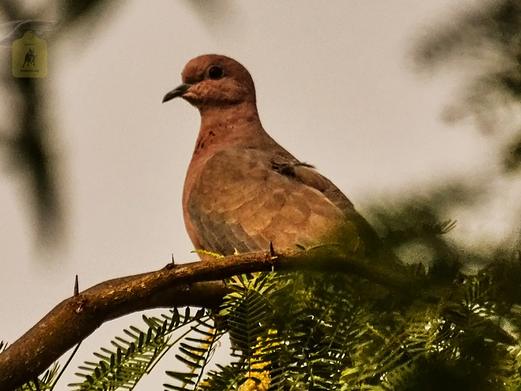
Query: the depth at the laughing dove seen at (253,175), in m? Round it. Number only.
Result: 0.56
